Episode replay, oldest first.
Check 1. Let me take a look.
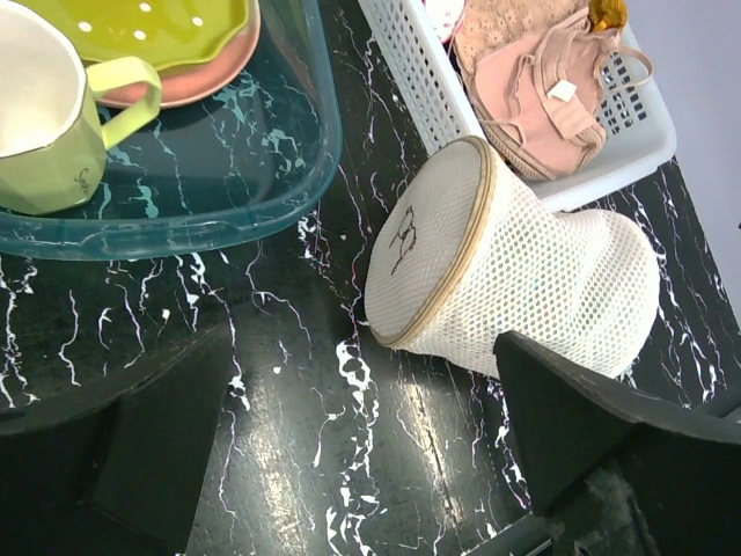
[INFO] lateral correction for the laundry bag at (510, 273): 8.4 cm to the right
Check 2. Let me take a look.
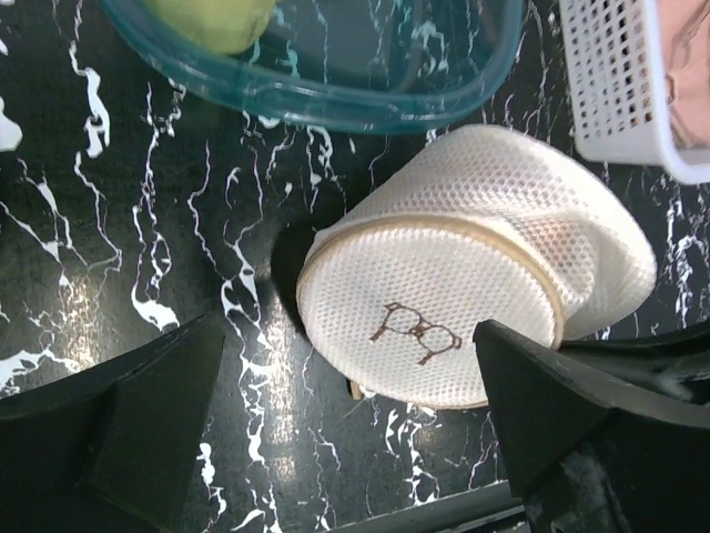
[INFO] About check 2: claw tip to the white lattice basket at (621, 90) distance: 31.8 cm
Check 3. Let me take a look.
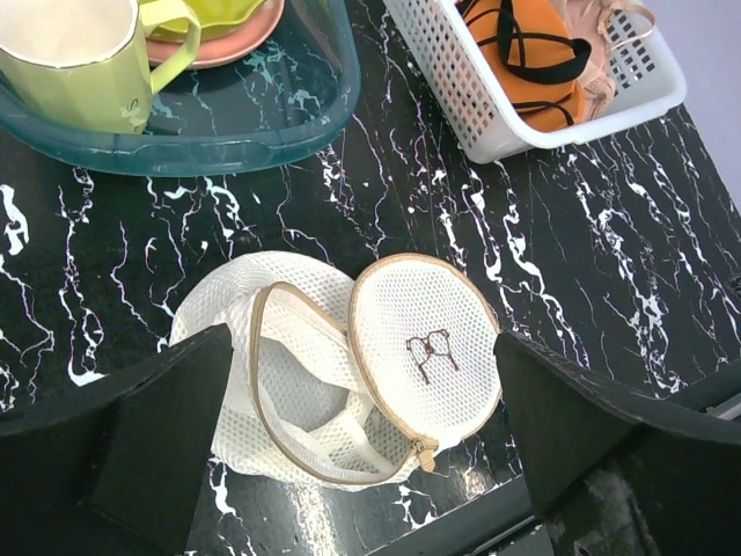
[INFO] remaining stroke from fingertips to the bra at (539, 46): 36.3 cm
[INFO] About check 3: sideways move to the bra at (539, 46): 15.8 cm to the right
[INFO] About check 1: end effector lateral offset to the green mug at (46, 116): 15.4 cm to the left
